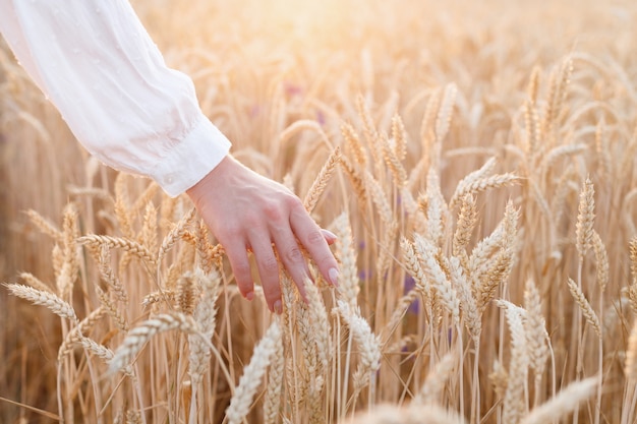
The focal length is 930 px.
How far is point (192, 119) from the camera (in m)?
0.98
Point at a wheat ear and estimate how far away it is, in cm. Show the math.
Location: (148, 335)
Edge pixels: (109, 364), (186, 315)
Size in the image = sqrt((186 - 109)^2 + (364 - 315)^2) = 91 px
Physical size: about 7.2 cm
Depth = focal length * physical size / size in the image = 930 * 7.2 / 91 = 73.6 cm
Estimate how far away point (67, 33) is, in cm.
91.8
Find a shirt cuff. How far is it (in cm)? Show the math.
Location: (191, 159)
Edge pixels: (162, 188), (220, 131)
Size in the image = sqrt((220 - 162)^2 + (188 - 131)^2) = 81 px
Physical size: about 8.4 cm
Depth = focal length * physical size / size in the image = 930 * 8.4 / 81 = 96.4 cm
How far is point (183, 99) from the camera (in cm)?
96.3
